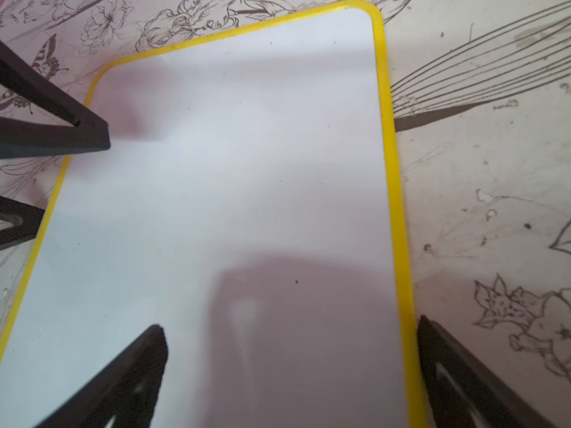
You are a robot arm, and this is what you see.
**Question:** Sideways, where's the yellow strip at (413,382) compared to the fingertips?
A) left: 4.3 centimeters
B) right: 4.3 centimeters
**Answer:** B)

**Question:** How far does the yellow strip at (413,382) lie from the point of view of this shot?
A) 16.9 centimeters
B) 9.5 centimeters
**Answer:** B)

